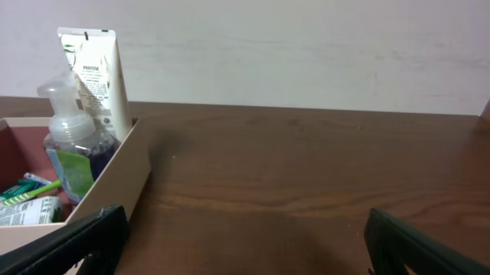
The green toothbrush at [21, 198] is positioned to the gripper's left.
Distance from the fingertips to the white tube at [90, 49]: 28.2 cm.
In the photo, the bottle at [79, 145] is found to the left of the gripper.
